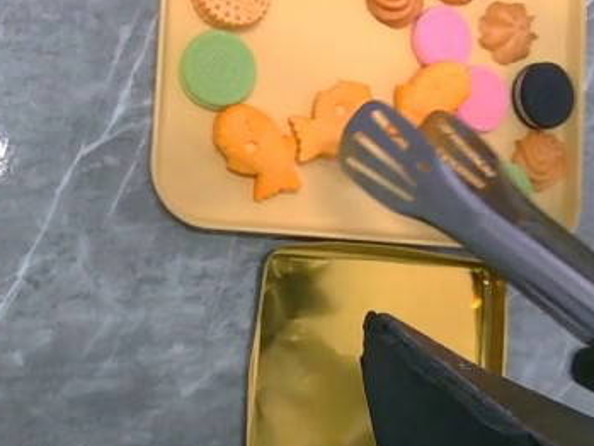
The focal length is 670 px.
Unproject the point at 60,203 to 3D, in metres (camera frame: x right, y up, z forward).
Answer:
(-0.128, 0.011, 0.347)

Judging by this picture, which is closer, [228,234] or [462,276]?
[228,234]

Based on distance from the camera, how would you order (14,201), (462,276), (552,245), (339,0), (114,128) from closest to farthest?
(552,245), (14,201), (114,128), (339,0), (462,276)

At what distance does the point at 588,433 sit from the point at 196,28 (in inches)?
13.42

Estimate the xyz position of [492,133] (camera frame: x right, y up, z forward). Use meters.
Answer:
(0.130, 0.060, 0.476)

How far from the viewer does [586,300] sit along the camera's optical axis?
0.297 meters

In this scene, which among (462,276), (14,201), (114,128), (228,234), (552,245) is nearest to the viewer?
(552,245)

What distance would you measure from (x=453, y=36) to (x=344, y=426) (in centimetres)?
26.1

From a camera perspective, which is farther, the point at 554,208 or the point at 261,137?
the point at 554,208

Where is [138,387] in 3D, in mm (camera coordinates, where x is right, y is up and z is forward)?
(-88, -92, 362)

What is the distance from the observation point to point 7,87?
13.30 inches

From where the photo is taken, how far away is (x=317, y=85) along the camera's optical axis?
418mm

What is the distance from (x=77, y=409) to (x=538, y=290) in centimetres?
23.6

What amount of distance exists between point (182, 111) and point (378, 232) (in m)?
0.145

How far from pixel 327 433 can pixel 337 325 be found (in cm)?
6.6

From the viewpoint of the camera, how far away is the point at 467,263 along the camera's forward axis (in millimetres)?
458

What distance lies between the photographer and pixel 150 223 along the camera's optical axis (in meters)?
0.369

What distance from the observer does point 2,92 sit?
0.336 meters

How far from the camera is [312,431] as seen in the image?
1.333ft

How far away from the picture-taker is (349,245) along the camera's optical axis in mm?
415

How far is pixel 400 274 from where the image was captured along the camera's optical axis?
43.8 cm

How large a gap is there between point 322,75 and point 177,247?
14.0 centimetres

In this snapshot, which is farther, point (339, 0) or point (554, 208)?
point (554, 208)
